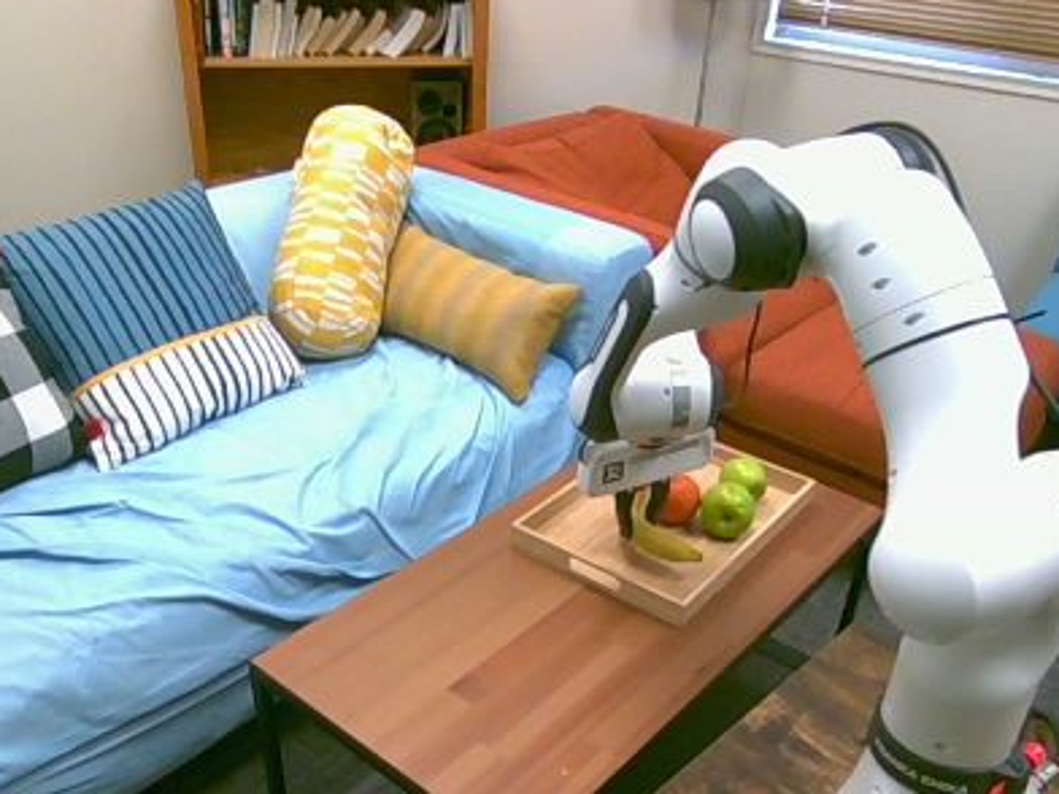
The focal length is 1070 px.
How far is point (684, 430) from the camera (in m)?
1.269
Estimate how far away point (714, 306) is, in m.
1.076
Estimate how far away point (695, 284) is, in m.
1.068
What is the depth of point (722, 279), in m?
1.046
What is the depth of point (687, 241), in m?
1.065
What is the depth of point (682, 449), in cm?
144.0
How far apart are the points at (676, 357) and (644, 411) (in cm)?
8.3
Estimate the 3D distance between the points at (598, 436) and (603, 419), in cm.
2.6
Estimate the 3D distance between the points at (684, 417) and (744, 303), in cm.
20.3
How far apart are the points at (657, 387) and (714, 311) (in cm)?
16.6
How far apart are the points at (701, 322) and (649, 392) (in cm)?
14.8
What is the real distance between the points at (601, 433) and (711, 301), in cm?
22.8
